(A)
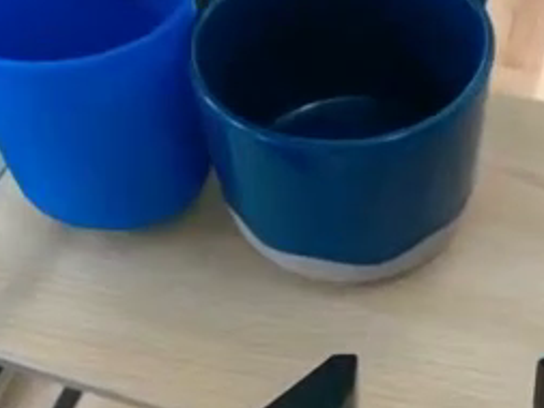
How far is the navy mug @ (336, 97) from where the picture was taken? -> The depth is 13 inches.
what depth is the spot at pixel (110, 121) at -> I'd estimate 10 inches.
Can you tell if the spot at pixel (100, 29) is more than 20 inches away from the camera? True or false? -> false
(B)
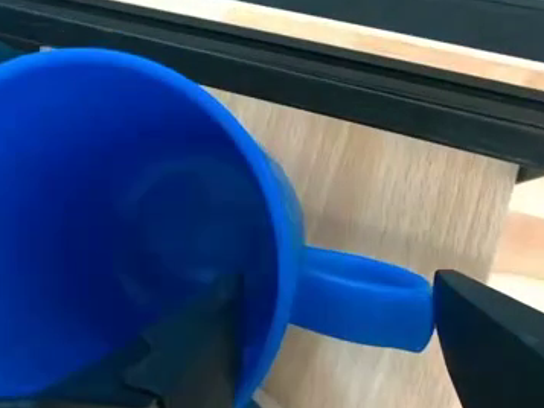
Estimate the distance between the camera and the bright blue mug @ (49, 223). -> The bright blue mug @ (49, 223) sits about 6 inches away.
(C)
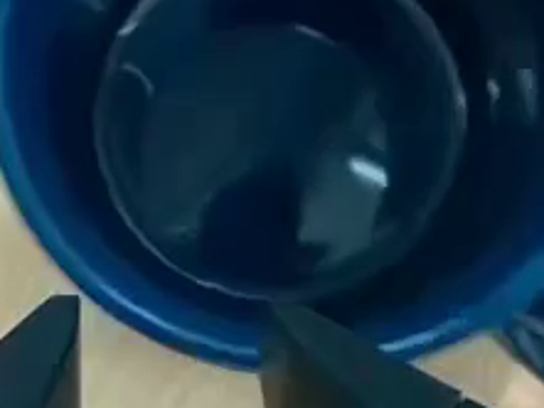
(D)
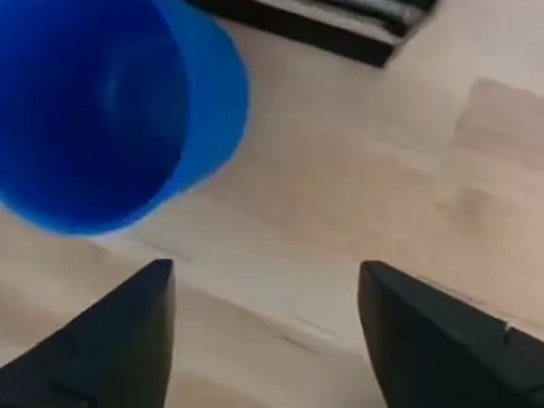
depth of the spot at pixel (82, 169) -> 8 inches, roughly.
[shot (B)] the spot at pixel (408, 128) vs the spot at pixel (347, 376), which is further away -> I think the spot at pixel (347, 376).
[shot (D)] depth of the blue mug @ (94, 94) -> Depth: 9 inches.
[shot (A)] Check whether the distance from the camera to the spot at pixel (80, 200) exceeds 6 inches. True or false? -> true
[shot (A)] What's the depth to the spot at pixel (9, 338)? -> The depth is 11 inches.
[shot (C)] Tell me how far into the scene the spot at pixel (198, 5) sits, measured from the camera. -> Around 8 inches.
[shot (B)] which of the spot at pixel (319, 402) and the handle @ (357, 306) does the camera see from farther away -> The spot at pixel (319, 402), I'd say.
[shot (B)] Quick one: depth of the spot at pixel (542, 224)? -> About 12 inches.
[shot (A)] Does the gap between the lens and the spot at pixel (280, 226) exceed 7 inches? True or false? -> true
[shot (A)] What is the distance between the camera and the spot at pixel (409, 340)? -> About 10 inches.
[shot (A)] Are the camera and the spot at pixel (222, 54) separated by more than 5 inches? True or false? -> true
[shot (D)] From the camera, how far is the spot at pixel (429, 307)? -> 3 inches, roughly.
